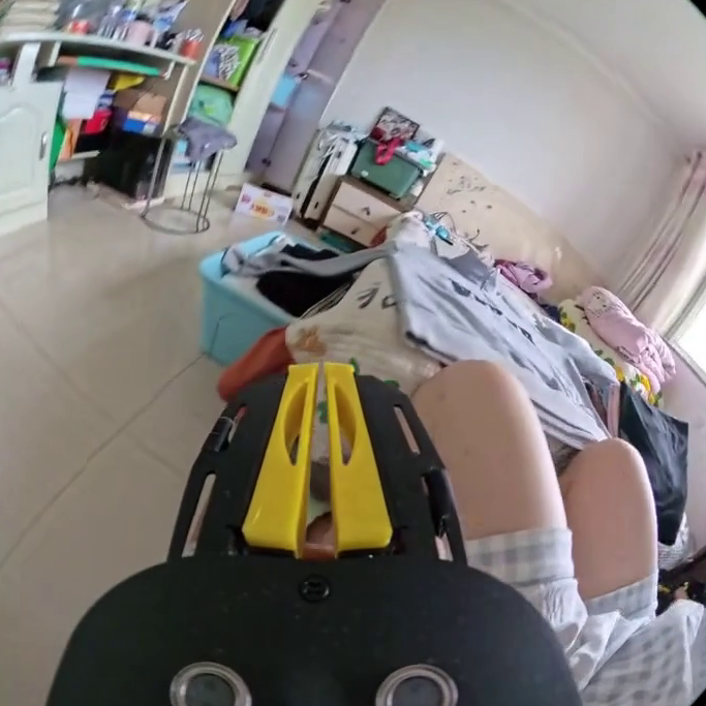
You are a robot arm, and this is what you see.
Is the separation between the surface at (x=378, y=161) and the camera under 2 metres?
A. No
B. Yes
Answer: A
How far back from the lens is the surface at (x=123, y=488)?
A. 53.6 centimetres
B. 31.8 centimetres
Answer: A
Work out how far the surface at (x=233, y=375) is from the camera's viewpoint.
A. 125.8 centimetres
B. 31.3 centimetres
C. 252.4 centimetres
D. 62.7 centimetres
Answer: D
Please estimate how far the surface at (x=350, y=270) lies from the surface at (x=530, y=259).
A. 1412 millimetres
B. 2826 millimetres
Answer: B
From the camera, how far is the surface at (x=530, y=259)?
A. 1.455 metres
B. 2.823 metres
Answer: B
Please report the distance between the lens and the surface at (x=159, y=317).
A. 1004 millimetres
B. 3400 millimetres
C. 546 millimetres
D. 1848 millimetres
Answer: A
